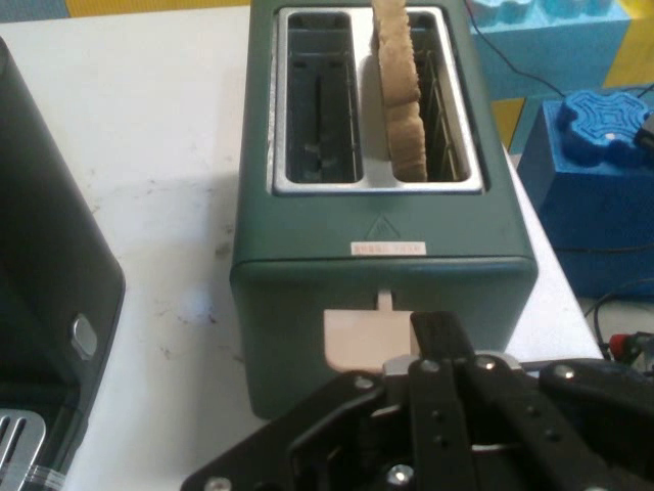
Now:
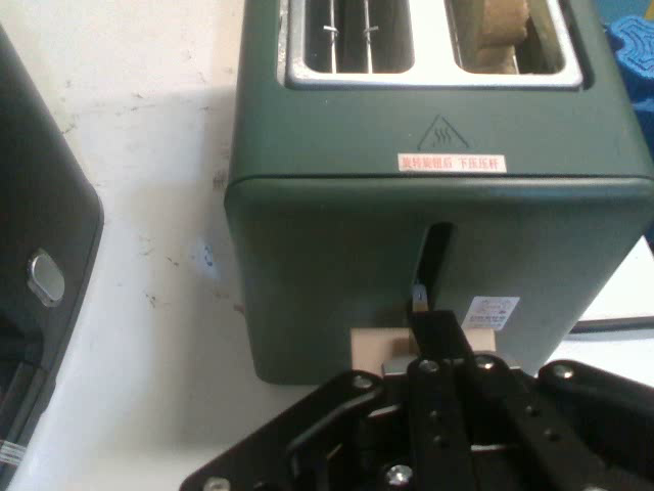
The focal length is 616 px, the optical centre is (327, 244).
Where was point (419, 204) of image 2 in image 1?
[366, 277]
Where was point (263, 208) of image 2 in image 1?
[257, 282]
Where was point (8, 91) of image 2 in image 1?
[60, 192]
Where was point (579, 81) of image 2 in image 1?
[480, 186]
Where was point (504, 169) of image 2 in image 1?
[424, 252]
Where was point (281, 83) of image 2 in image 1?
[269, 192]
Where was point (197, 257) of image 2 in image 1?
[203, 316]
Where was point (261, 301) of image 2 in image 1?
[256, 350]
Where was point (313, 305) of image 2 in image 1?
[296, 352]
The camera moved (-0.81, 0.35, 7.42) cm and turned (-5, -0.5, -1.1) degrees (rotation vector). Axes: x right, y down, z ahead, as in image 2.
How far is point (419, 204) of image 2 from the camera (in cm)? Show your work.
In image 1: (366, 277)
Lens distortion: small
With the camera's turn undone = (366, 277) rotated by (5, 0.5, 1.1) degrees = (371, 224)
Parallax in x = 371 - 419 = -48 px
Pixels from centre = 371 - 327 = 44 px
Depth = (focal length × move right - pixels from centre × move ahead) / parallax = (616 × (-0.81) - 44 × 7.42) / (-48) = (-498.96 - 326.48) / (-48) = -825.44 / (-48) = 17.2 cm
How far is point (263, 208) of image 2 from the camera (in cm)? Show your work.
In image 1: (257, 282)
Lens distortion: small
With the camera's turn undone = (257, 282) rotated by (5, 0.5, 1.1) degrees = (262, 227)
Parallax in y = 227 - 208 = 19 px
Pixels from centre = 227 - 244 = -17 px
Depth = (focal length × move down - pixels from centre × move ahead) / parallax = (616 × 0.35 - (-17) × 7.42) / 19 = (215.6 - (-126.14)) / 19 = 341.74 / 19 = 18.0 cm
